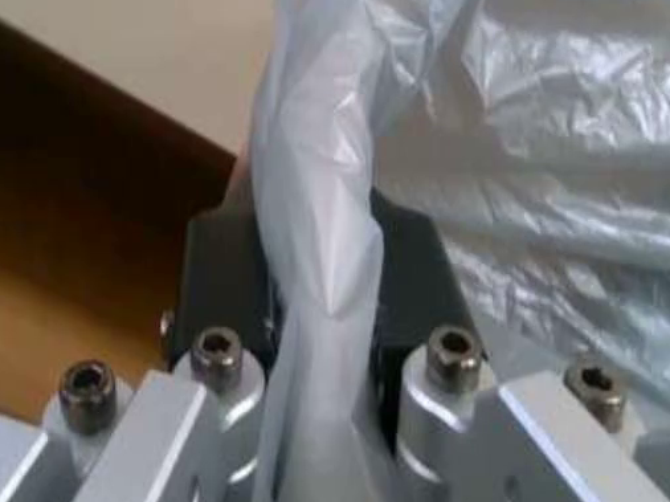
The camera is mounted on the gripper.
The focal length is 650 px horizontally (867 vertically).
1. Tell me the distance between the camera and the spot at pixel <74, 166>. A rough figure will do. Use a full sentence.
In this image, the depth of the spot at pixel <74, 166> is roughly 547 mm.
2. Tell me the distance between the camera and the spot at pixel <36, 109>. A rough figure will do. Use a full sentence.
In this image, the depth of the spot at pixel <36, 109> is roughly 554 mm.
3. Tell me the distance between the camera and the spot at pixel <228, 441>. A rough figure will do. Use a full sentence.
In this image, the depth of the spot at pixel <228, 441> is roughly 92 mm.
